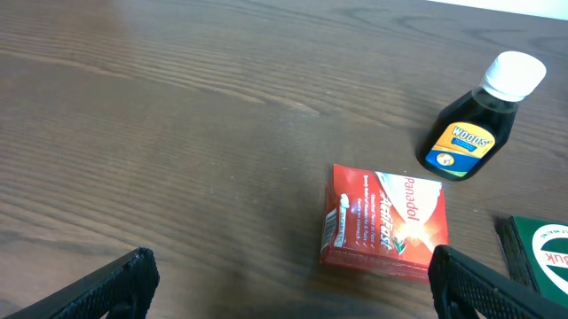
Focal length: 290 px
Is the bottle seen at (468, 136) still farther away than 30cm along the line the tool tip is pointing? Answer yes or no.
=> no
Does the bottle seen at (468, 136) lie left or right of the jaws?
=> right
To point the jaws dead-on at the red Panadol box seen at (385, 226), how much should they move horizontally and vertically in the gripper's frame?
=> right 6.8cm, then down 5.4cm
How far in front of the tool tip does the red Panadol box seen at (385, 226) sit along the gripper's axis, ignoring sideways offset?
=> roughly 8.4cm
